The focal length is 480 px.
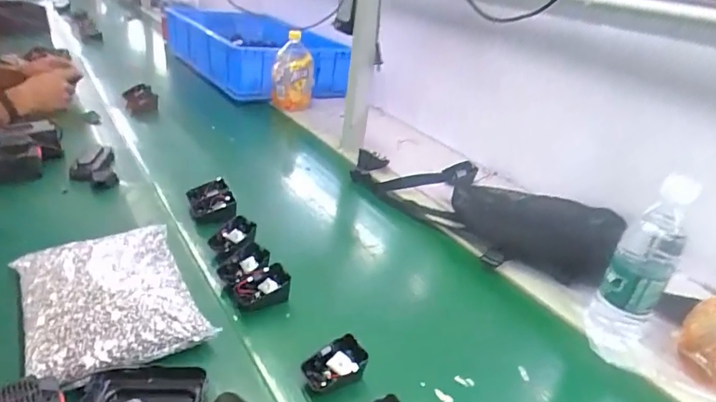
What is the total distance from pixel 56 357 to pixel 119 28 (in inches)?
74.38

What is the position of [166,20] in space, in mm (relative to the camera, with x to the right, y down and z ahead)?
(-709, -669, 1793)

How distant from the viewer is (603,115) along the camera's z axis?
118.7cm

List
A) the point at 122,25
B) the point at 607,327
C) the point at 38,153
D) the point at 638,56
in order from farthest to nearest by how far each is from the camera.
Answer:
the point at 122,25
the point at 638,56
the point at 38,153
the point at 607,327

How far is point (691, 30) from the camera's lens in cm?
90.8

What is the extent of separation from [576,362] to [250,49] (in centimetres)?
119.7

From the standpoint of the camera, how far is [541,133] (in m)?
1.299

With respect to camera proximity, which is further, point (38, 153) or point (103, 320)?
point (38, 153)

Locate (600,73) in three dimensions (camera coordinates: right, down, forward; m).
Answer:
(0.534, -0.281, 1.076)

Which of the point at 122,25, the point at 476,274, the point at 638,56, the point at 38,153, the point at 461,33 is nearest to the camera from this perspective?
the point at 476,274

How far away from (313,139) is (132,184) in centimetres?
38.2

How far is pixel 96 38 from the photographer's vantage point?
211.8 cm

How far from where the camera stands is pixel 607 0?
841 mm

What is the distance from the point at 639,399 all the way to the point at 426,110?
0.870 meters

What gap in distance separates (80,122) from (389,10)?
28.15 inches

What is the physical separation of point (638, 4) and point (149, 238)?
2.958 ft

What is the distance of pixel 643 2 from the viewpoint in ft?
2.833

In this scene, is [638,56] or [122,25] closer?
[638,56]

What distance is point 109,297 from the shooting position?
51.4 centimetres

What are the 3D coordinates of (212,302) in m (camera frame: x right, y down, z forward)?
(-0.185, 0.129, 0.613)

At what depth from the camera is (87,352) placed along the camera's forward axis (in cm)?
47.3

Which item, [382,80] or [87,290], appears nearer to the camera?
[87,290]

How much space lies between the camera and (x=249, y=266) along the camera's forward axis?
660 millimetres
